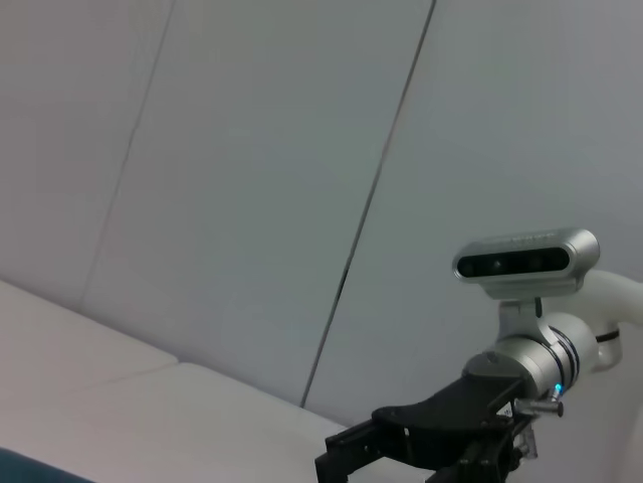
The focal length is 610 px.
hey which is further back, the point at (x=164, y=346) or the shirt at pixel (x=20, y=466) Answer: The point at (x=164, y=346).
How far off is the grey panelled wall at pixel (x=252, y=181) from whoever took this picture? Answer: Approximately 88.7 centimeters.
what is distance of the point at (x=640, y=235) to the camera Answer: Approximately 74.2 centimeters.
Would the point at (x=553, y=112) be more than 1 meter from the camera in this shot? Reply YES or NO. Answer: NO.
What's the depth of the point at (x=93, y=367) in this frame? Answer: Approximately 74.6 centimeters.
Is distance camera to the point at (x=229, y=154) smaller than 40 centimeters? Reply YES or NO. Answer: NO.
